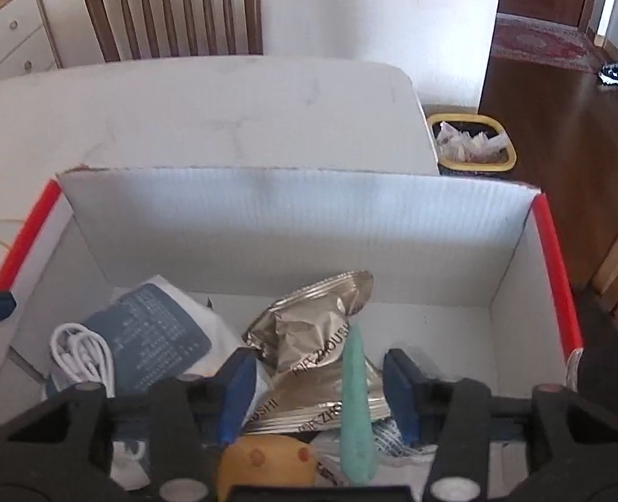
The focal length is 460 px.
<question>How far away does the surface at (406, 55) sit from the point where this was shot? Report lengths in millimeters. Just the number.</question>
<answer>1164</answer>
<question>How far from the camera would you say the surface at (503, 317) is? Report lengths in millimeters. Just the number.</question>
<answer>262</answer>
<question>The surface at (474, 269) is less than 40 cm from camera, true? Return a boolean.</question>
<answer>true</answer>
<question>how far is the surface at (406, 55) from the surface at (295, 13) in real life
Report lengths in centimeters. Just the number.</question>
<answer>32.4</answer>
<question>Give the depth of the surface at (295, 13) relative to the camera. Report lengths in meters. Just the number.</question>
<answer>1.103</answer>
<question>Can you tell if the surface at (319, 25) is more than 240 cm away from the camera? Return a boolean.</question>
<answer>false</answer>
